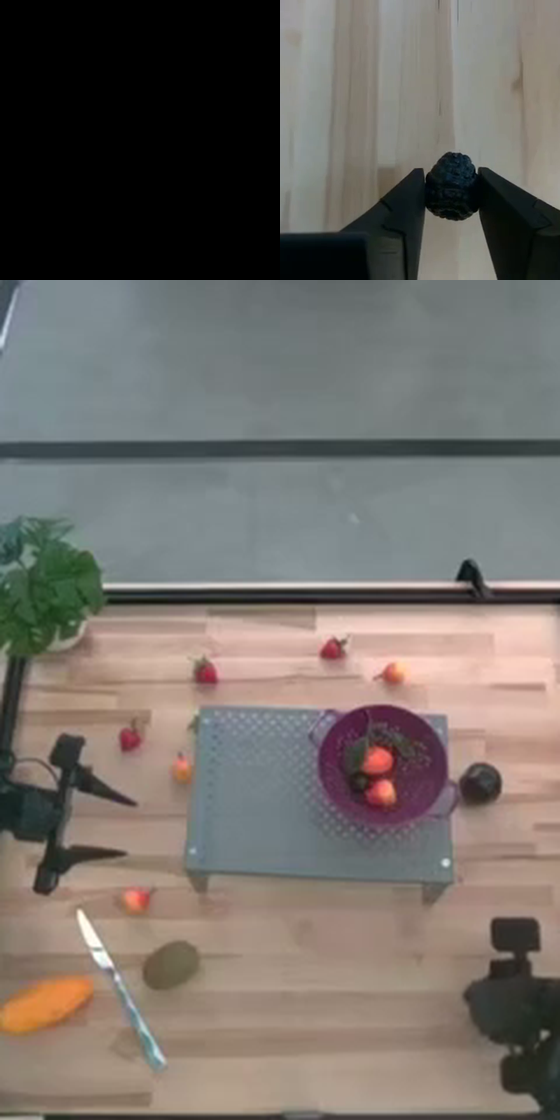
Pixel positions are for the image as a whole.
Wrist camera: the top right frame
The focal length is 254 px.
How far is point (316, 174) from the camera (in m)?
0.131
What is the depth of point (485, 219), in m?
0.092
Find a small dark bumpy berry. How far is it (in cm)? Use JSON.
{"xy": [451, 185], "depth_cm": 9.2}
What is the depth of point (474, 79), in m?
0.154
